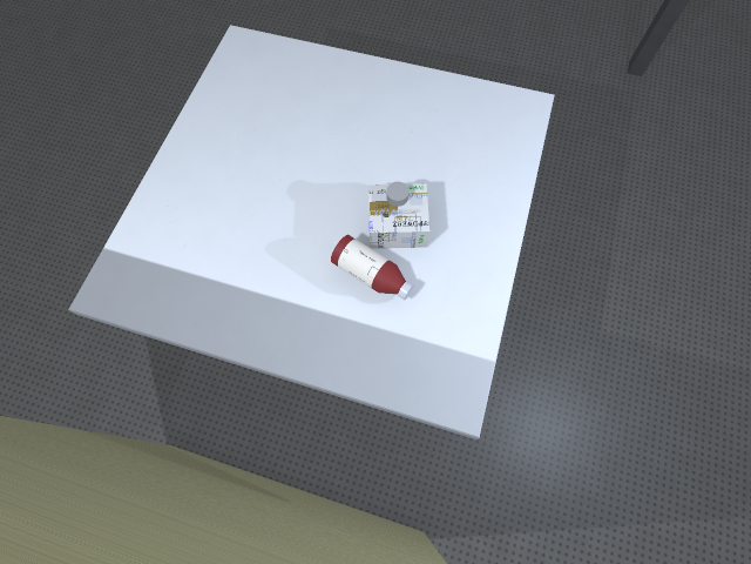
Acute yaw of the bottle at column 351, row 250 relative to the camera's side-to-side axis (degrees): 35
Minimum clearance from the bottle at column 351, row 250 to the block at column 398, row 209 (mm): 12
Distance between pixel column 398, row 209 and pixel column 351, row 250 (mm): 109
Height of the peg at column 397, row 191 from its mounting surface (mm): 19
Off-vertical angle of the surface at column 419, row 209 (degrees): 90
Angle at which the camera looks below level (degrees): 68
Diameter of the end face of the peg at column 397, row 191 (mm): 38
